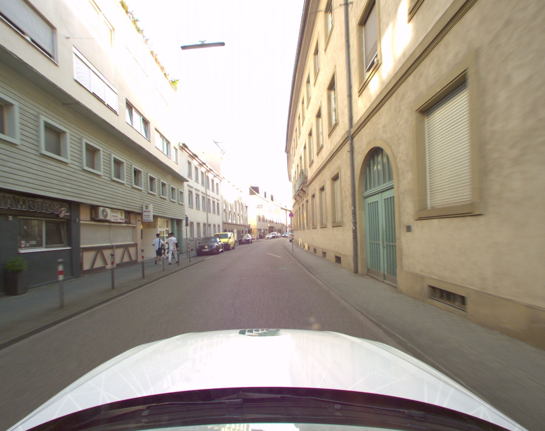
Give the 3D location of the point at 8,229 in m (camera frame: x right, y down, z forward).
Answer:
(-7.46, 0.40, 6.65)

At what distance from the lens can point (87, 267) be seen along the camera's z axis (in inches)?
389

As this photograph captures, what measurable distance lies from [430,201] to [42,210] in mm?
11025

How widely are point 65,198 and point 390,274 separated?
429 inches

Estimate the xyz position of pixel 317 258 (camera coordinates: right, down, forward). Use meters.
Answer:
(2.39, 2.32, 13.66)

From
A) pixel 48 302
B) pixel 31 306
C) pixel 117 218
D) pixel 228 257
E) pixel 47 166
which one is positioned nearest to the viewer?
pixel 31 306

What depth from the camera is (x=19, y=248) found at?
701 centimetres

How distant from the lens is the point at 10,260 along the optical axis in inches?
260

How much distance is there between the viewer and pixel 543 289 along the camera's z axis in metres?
3.10

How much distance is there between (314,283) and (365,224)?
289 centimetres

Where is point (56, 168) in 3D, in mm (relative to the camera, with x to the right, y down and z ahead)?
(-7376, -1578, 8286)

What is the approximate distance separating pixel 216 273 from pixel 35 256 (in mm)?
5874

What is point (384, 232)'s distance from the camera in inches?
299

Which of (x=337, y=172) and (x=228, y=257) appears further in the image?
(x=228, y=257)

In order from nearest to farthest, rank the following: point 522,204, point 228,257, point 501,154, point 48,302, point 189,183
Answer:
point 522,204
point 501,154
point 48,302
point 228,257
point 189,183

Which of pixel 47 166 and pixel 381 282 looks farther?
pixel 47 166

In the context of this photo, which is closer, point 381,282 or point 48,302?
point 48,302

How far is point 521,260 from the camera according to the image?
3378mm

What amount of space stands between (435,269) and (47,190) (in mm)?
10916

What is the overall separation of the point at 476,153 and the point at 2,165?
10.5 meters

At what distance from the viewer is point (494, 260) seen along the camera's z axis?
12.3 ft

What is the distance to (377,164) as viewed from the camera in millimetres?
8019

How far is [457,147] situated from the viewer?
4746 mm
